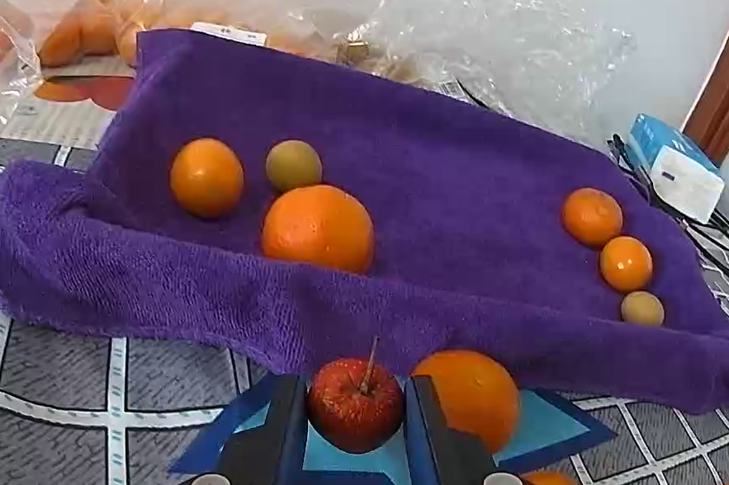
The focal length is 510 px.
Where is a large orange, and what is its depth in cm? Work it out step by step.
Pixel: (203, 174)
Edges: (190, 212), (224, 143)
Size in the image = sqrt((224 - 190)**2 + (212 - 143)**2) = 77 px
Physical size ~ 3.2 cm
Distance from the camera = focal length * physical size / size in the image = 510 * 3.2 / 77 = 21.2 cm
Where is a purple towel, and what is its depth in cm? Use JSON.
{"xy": [465, 189], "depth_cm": 31.1}
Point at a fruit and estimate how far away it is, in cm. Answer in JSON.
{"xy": [478, 393], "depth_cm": 15.5}
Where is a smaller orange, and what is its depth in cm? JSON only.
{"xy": [625, 259], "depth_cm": 26.8}
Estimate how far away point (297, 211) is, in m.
0.18
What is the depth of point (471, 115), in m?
0.34
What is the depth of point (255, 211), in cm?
22.6
